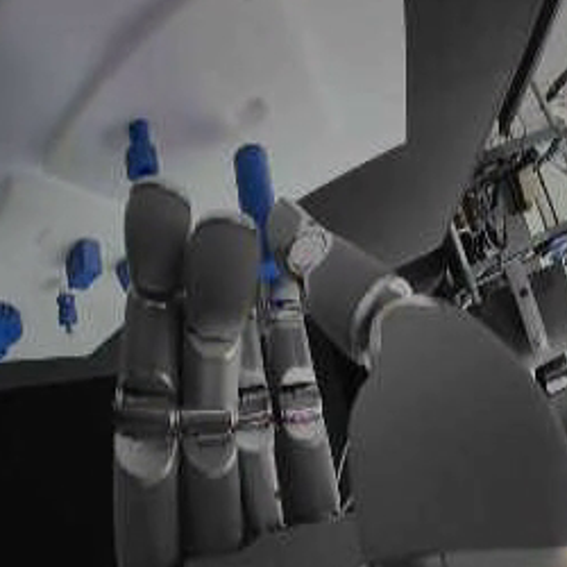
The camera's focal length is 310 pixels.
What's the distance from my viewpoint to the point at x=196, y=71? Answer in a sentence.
The camera is 11.1 cm from the point at x=196, y=71.
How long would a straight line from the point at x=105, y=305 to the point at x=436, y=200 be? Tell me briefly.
~37.8 cm
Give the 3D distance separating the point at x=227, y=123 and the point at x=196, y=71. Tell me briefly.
About 3.3 cm apart.
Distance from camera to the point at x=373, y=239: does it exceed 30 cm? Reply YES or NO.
YES
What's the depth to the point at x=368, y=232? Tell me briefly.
Around 37.1 cm.
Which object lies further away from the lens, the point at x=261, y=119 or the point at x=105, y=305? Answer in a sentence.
The point at x=105, y=305 is further.
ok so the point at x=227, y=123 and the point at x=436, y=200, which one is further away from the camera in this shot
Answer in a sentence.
It would be the point at x=436, y=200.
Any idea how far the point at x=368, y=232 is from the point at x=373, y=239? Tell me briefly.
About 2.8 cm apart.
